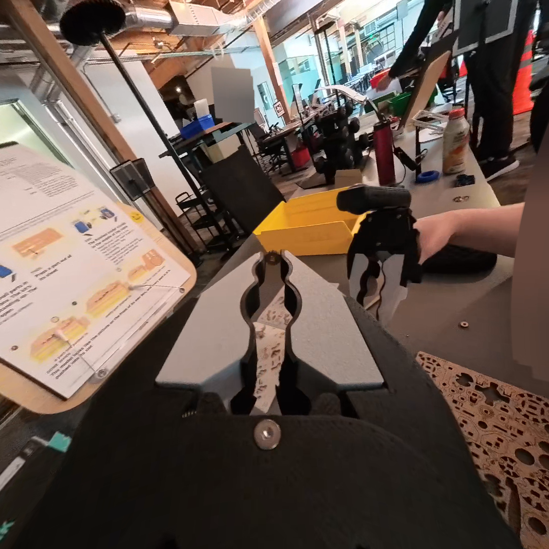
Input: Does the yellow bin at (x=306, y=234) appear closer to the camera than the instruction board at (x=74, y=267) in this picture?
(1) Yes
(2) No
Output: (2)
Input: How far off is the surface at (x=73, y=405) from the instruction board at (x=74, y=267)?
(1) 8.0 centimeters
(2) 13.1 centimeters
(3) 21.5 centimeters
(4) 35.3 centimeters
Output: (3)
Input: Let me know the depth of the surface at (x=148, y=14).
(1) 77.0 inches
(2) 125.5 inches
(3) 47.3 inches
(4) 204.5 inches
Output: (2)
